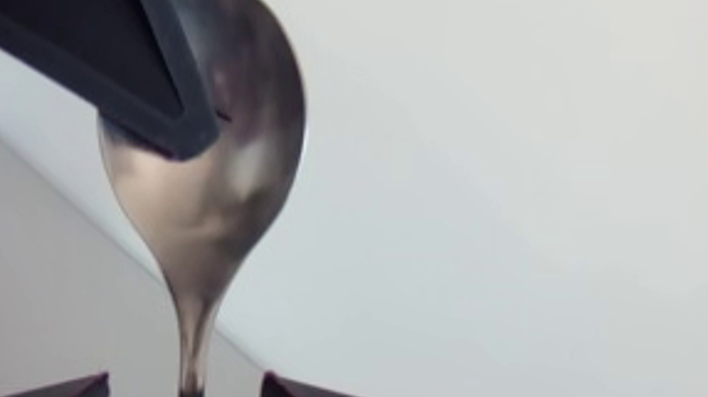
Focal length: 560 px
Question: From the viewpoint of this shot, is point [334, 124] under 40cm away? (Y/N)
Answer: N.

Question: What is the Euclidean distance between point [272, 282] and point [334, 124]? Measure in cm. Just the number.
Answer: 22.9

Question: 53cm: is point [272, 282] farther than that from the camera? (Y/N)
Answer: Y.

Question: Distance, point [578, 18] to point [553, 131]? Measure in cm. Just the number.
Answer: 15.2

